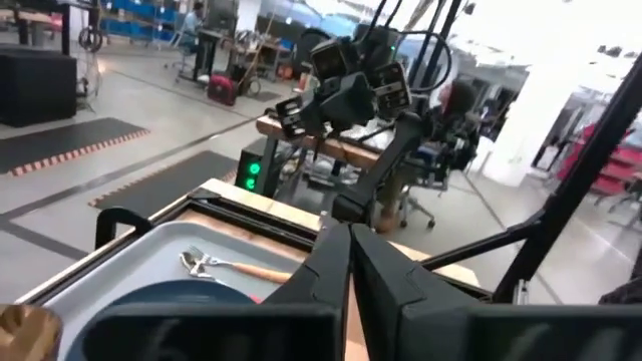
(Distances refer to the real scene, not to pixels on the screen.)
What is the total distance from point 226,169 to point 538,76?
13.417 ft

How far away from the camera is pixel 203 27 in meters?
4.929

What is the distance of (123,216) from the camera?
59.6 cm

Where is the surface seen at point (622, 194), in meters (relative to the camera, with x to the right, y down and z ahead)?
(4.373, 0.160, 4.692)

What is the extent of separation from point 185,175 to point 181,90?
9.360ft

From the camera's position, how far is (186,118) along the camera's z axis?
12.886 feet

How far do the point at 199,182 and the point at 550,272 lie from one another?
10.589 ft

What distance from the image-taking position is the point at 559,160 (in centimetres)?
477.9

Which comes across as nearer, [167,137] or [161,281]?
[161,281]

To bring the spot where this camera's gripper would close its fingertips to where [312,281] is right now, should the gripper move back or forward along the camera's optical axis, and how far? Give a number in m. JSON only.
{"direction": "back", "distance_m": 0.044}

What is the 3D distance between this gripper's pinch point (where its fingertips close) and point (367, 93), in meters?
0.314

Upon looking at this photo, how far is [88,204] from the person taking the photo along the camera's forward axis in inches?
79.35

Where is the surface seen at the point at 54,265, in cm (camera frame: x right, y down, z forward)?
(-128.8, 39.5, 154.1)

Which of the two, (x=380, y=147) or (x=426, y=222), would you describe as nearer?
(x=380, y=147)

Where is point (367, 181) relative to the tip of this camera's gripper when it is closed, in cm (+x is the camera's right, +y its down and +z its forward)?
(8.7, -2.4, 60.0)

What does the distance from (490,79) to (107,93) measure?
495.2 cm

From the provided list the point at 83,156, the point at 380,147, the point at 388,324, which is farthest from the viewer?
the point at 83,156

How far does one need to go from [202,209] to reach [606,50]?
16.864ft

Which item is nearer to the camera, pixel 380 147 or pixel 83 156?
pixel 380 147

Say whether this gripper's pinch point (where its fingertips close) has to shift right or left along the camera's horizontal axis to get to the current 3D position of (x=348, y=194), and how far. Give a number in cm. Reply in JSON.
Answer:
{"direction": "right", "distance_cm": 4.4}

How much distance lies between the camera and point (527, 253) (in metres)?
0.647

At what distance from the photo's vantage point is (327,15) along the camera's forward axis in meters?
4.647

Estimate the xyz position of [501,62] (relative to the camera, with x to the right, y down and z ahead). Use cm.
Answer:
(238.1, -161.2, 430.9)

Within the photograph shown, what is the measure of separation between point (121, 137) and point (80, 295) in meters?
3.013

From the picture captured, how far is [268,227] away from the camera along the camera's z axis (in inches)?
29.43

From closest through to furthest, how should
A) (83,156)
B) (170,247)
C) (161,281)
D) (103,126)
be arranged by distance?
(161,281) < (170,247) < (83,156) < (103,126)

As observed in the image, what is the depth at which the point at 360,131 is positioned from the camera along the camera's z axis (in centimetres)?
189.5
